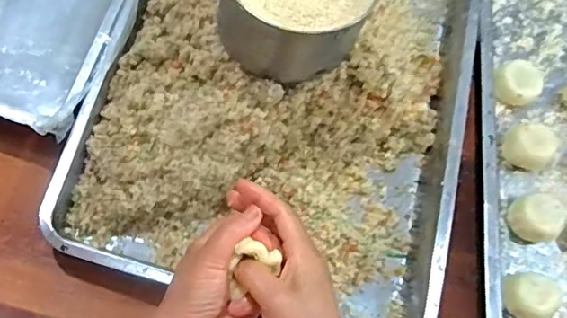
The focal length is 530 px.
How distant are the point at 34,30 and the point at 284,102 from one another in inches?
11.64

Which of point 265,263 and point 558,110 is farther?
point 558,110

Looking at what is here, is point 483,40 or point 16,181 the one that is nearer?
point 16,181

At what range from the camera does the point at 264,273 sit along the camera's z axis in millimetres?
386

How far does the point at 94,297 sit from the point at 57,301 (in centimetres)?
3.7

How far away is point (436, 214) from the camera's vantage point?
582mm

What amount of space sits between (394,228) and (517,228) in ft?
0.43

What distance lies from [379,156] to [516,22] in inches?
11.09

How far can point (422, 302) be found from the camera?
54.2cm

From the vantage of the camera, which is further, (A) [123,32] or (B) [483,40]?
(B) [483,40]

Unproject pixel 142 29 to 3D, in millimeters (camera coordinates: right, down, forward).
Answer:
(-164, -150, 611)

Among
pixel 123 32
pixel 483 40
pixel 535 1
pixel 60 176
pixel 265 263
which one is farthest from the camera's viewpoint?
pixel 535 1

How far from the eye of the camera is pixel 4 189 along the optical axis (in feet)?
1.73

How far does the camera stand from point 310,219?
0.56 metres

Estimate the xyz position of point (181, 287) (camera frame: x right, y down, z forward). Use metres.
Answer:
(-0.077, 0.097, 0.385)

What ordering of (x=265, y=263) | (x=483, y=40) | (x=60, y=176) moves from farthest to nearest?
(x=483, y=40)
(x=60, y=176)
(x=265, y=263)

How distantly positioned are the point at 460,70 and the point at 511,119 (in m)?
0.10

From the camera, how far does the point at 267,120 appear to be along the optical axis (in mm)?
538

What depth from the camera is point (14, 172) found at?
53.9 cm

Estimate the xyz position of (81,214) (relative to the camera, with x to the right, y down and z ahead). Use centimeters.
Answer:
(-20.7, 5.6, 51.4)

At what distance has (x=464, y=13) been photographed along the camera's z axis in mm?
710

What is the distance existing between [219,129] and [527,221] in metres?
0.34

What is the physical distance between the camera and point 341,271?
1.847 feet
